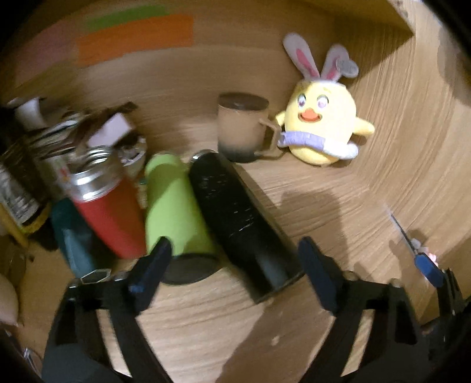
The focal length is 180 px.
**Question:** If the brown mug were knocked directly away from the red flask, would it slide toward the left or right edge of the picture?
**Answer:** right

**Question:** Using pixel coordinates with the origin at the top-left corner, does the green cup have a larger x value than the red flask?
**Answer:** yes

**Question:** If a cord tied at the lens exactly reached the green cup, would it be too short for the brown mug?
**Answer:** yes

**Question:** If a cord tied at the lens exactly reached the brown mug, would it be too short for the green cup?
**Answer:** no

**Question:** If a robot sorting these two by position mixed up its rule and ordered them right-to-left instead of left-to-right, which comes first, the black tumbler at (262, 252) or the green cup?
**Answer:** the black tumbler

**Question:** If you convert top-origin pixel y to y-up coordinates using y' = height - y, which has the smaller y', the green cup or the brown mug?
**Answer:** the green cup

